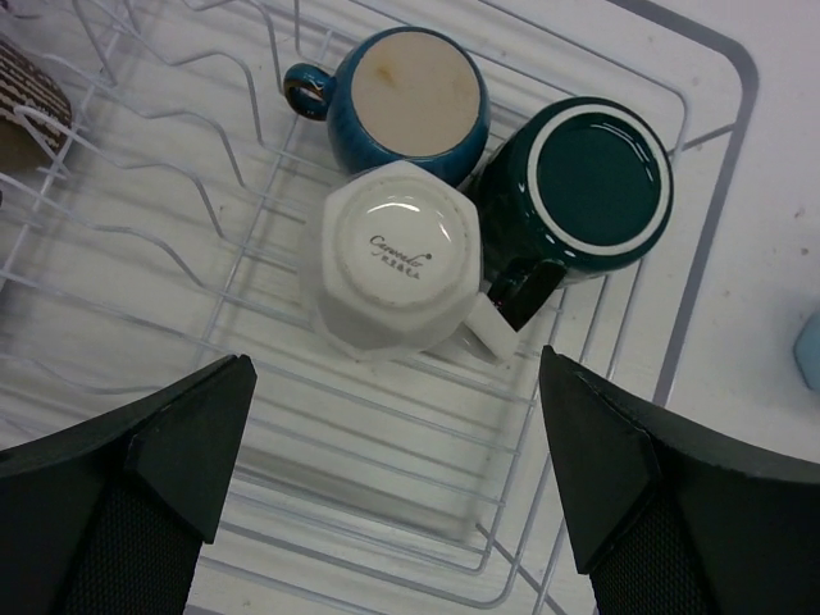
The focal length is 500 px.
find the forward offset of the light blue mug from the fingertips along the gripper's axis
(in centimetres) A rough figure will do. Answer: 15
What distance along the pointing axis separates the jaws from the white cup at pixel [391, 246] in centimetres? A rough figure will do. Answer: 5
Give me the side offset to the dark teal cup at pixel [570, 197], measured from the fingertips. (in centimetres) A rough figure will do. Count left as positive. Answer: -8
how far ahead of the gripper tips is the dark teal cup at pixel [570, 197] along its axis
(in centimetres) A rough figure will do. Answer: 10
